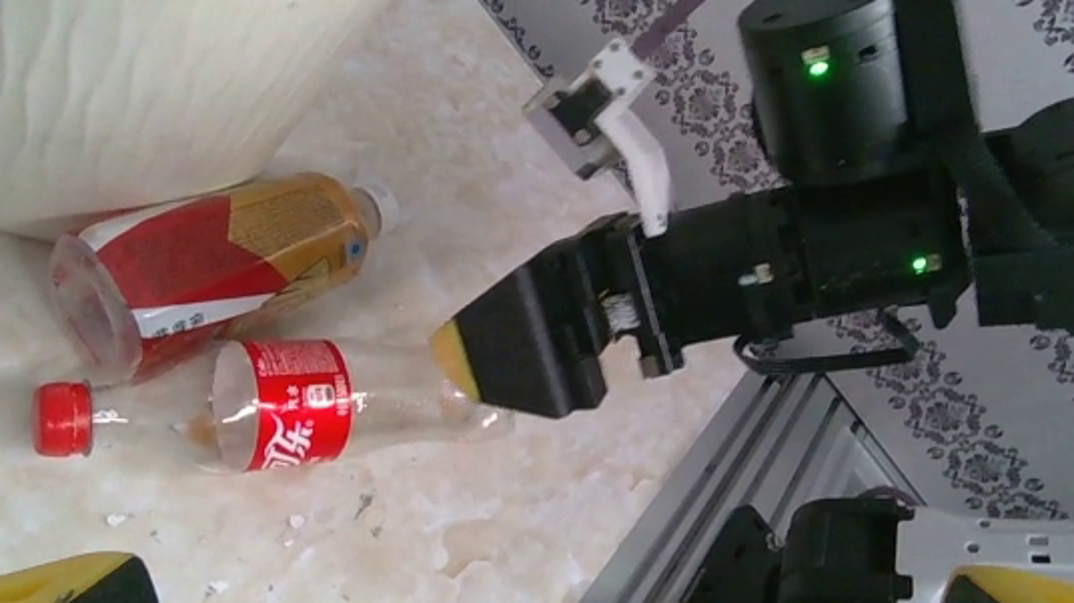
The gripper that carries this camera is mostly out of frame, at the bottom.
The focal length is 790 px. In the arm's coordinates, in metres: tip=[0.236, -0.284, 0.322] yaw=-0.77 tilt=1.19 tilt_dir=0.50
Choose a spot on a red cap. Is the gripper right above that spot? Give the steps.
Red cap: pixel (61, 403)
Spot straight below the gripper: below the image
Gap right in the image ≈ -0.051 m
Gap up in the image ≈ 0.127 m
Image right, in the arm's axes = (cos(yaw), sin(yaw)) = (cos(-0.77), sin(-0.77)) = (0.718, -0.696)
Image up, in the arm's axes = (-sin(yaw), cos(yaw)) = (0.696, 0.718)
Move = gap right × image right + gap up × image up = -0.051 × (0.718, -0.696) + 0.127 × (0.696, 0.718) = (0.052, 0.127) m
Target = tip + move = (0.236, -0.284) + (0.052, 0.127) = (0.288, -0.157) m
Length of the move = √(0.052² + 0.127²) = 0.137 m
Lined up (within 0.02 m)? 0.137 ≥ 0.02, so no
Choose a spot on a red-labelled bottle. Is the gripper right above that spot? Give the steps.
Red-labelled bottle: pixel (253, 405)
Spot straight below the gripper: below the image
Gap right in the image ≈ 0.020 m
Gap up in the image ≈ 0.145 m
Image right, in the arm's axes = (cos(yaw), sin(yaw)) = (cos(-0.77), sin(-0.77)) = (0.718, -0.696)
Image up, in the arm's axes = (-sin(yaw), cos(yaw)) = (0.696, 0.718)
Move = gap right × image right + gap up × image up = 0.020 × (0.718, -0.696) + 0.145 × (0.696, 0.718) = (0.115, 0.090) m
Target = tip + move = (0.236, -0.284) + (0.115, 0.090) = (0.351, -0.194) m
Length of the move = √(0.115² + 0.090²) = 0.146 m
Lined up (within 0.02 m)? 0.146 ≥ 0.02, so no
